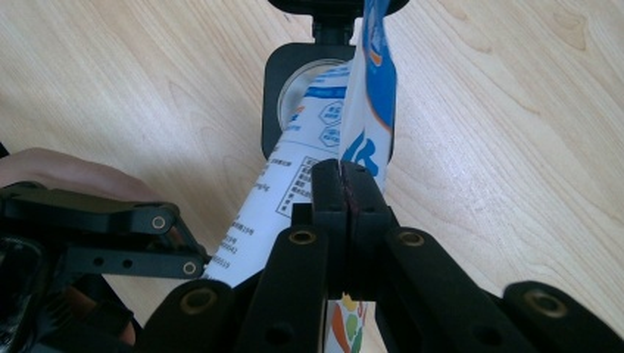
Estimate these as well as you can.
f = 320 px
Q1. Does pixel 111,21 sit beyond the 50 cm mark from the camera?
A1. no

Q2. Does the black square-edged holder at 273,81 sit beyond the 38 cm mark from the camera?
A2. no

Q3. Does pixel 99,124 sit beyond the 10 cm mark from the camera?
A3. yes

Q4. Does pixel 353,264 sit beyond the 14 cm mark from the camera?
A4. no

